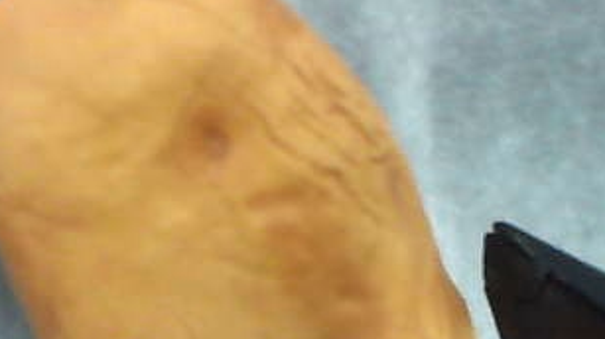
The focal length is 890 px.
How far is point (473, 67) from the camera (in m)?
0.172
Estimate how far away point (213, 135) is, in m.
0.112
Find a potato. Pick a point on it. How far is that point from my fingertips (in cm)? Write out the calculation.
Where the fingertips would meet: at (185, 256), depth: about 13.3 cm
Potato: at (211, 233), depth: about 11.1 cm
Ahead = object depth - fingertip depth = 11.1 - 13.3 = -2.2 cm
Right of the fingertips: about 0.3 cm
Down from the fingertips: about -0.7 cm
Distance = sqrt(ahead^2 + right^2 + down^2) = sqrt((-2.2)^2 + 0.3^2 + (-0.7)^2) = 2.3 cm
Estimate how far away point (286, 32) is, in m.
0.119
